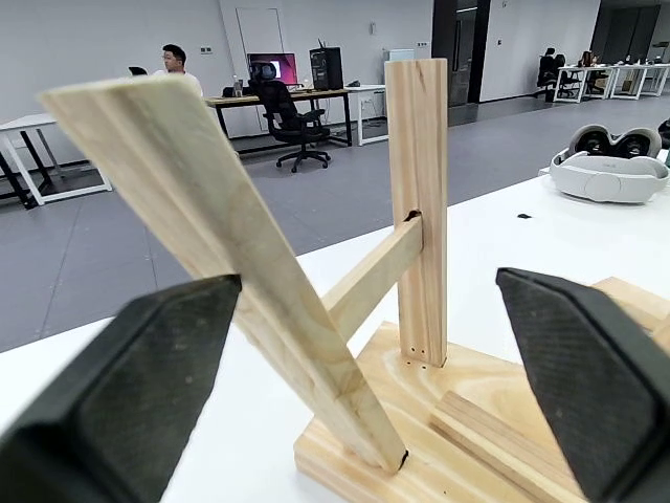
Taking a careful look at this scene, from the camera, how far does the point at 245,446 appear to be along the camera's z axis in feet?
0.761

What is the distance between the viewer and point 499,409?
22.2cm

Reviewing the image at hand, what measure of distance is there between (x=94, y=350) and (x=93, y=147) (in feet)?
0.205

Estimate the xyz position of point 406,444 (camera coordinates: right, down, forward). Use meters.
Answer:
(0.034, 0.113, 0.203)

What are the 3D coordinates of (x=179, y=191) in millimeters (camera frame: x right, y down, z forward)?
(-45, -20, 82)

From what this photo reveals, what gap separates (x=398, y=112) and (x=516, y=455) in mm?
211

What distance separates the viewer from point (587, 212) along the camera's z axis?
0.560 metres

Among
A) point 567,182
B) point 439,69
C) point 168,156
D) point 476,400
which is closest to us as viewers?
point 168,156

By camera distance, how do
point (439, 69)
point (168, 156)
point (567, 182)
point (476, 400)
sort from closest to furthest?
point (168, 156), point (439, 69), point (476, 400), point (567, 182)

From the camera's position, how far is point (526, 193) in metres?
0.653

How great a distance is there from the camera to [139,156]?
3.07 inches

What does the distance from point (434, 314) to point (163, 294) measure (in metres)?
0.201

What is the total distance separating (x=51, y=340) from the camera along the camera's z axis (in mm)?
336

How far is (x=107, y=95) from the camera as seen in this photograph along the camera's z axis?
0.069 m

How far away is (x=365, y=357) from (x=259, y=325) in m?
0.165

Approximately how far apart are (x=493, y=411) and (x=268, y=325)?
18.3 cm

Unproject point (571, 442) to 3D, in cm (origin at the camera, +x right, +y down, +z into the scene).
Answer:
(4.5, 3.7, 6.6)

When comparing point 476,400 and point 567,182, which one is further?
point 567,182

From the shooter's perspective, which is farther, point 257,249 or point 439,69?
point 439,69

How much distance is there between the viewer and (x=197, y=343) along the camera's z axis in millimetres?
73

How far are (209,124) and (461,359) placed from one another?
0.247 m

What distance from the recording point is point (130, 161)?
8.2 cm

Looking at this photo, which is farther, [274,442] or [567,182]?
[567,182]
